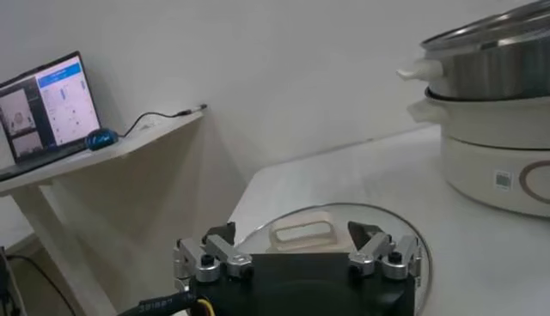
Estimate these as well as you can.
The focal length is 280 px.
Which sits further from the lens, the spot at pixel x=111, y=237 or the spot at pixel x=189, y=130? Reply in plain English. The spot at pixel x=111, y=237 is farther.
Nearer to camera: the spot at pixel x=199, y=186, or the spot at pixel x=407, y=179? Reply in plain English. It looks like the spot at pixel x=407, y=179 is nearer.
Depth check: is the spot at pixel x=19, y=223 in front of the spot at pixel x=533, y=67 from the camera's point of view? nope
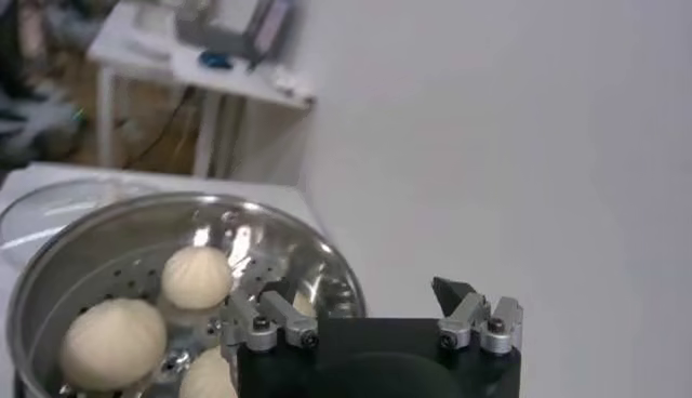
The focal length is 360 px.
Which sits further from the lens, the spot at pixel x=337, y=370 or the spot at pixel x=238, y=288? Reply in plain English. The spot at pixel x=238, y=288 is farther.
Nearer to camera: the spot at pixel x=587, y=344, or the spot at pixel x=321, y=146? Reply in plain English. It looks like the spot at pixel x=587, y=344 is nearer.
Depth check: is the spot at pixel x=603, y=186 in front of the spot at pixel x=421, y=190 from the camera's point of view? yep
